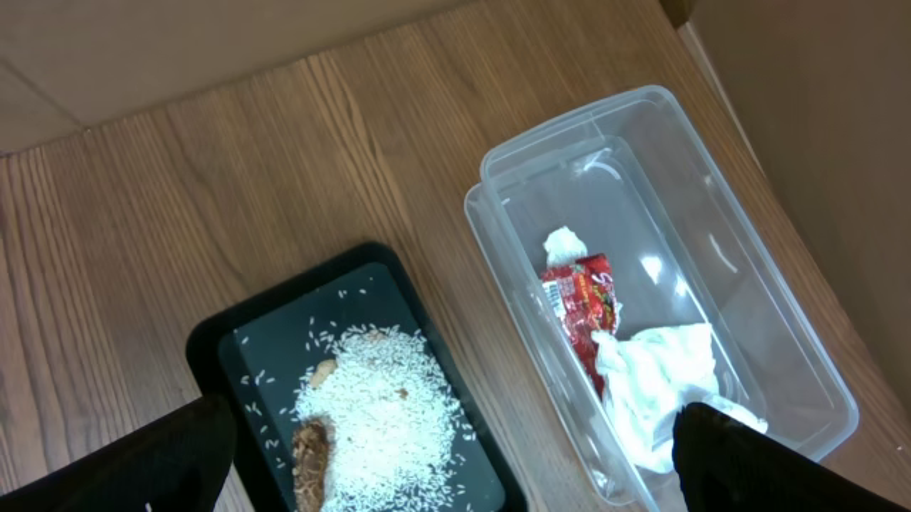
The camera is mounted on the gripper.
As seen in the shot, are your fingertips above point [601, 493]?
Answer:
Yes.
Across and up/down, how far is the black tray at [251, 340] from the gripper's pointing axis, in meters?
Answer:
Move 0.181 m to the left and 0.170 m down.
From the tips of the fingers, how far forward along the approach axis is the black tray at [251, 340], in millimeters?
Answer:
259 mm in the pointing direction.
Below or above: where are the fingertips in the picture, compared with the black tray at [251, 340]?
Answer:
The fingertips appear below the black tray at [251, 340] in the picture.
